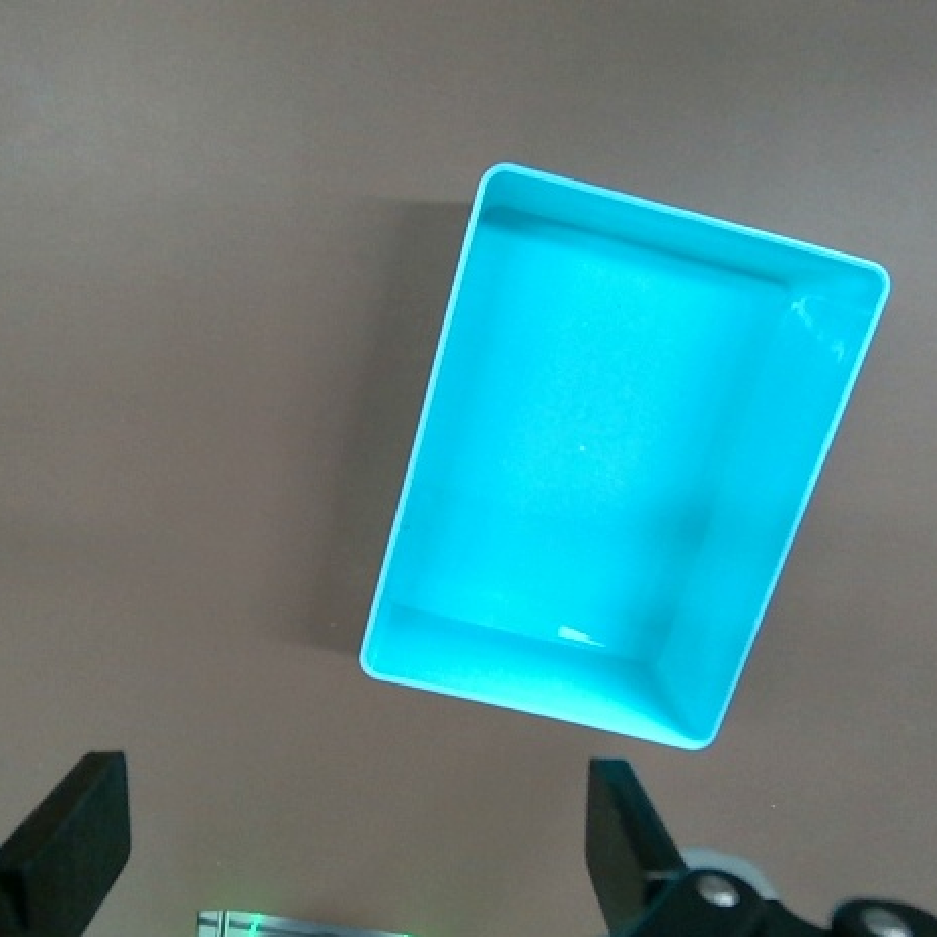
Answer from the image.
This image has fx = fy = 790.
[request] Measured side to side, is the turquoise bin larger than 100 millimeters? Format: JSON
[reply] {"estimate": true}
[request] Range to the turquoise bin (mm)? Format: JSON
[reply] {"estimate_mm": 548}
